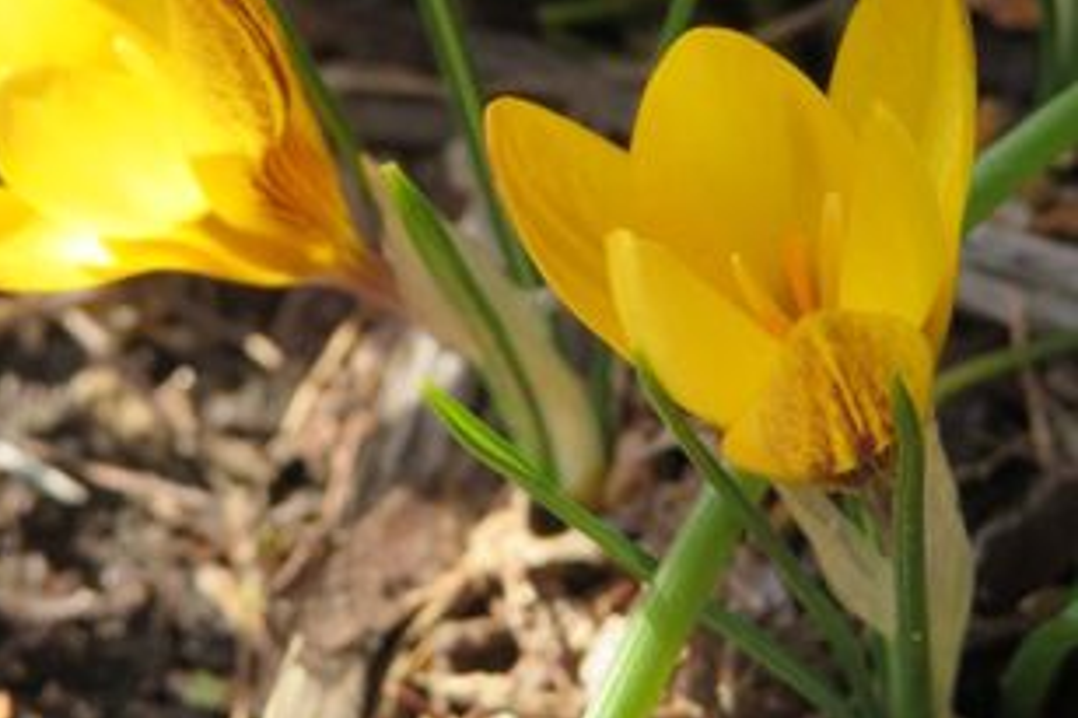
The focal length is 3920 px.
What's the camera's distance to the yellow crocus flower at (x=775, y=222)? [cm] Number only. 31.2
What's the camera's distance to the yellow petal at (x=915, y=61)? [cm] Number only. 31.0
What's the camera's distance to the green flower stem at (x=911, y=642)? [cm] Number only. 32.0
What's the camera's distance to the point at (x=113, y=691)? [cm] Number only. 38.4
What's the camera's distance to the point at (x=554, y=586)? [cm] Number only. 37.6
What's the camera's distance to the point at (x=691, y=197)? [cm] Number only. 31.0
